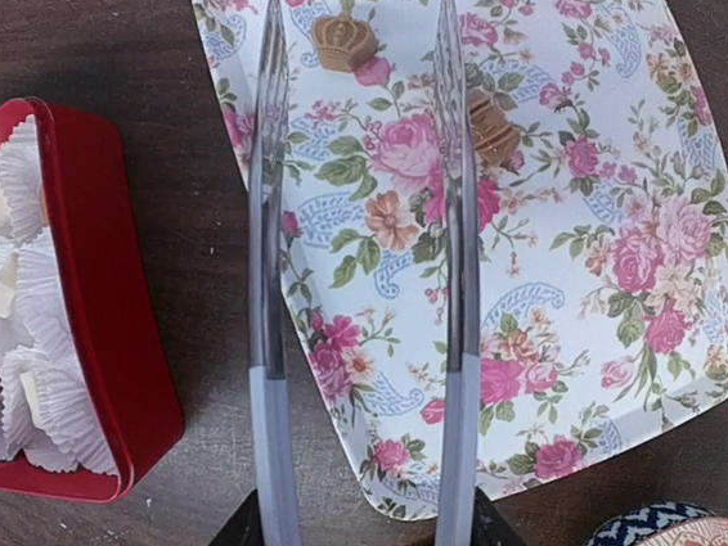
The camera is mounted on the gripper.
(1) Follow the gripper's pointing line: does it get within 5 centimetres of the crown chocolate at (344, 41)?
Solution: No.
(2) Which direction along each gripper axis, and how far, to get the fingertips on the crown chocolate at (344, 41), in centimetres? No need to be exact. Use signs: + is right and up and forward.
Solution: (-1, 11, 12)
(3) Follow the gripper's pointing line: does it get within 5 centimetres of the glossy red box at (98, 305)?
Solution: No.
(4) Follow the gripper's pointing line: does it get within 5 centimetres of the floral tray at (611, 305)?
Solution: No.
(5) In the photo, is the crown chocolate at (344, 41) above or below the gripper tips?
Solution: Above.
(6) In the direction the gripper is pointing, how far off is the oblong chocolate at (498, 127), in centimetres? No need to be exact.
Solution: 10
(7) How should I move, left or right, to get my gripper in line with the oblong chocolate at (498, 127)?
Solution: right
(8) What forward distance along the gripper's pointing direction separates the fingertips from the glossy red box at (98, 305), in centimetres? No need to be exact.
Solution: 8
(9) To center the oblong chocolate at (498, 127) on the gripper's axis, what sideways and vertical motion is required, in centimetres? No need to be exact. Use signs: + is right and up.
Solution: (5, 8)
